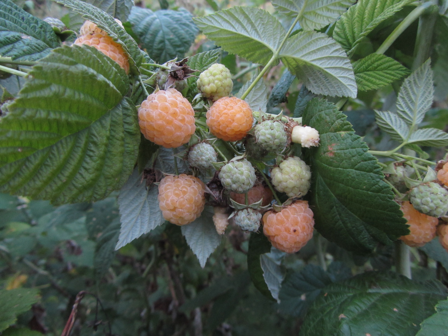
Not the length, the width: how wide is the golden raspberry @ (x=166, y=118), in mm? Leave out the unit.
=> 20
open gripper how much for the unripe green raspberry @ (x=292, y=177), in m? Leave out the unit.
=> 0.014
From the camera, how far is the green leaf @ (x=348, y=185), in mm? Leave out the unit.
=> 121
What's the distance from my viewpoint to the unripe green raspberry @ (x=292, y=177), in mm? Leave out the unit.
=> 120
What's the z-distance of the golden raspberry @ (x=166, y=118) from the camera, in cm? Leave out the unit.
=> 10.9
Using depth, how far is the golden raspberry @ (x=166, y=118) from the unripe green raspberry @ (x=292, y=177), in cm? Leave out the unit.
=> 4.8
